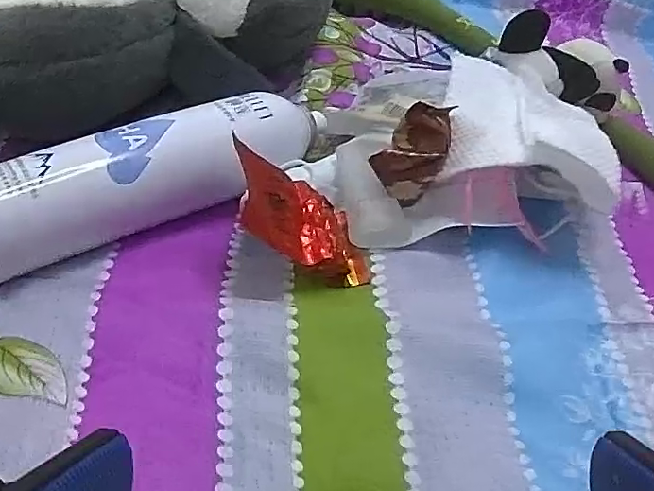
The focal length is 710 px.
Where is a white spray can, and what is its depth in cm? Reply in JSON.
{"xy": [46, 206], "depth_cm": 32.5}
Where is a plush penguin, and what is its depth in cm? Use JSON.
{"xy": [62, 43], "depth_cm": 35.3}
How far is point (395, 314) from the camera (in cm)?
36.5
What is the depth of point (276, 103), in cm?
41.6
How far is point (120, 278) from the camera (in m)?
0.352
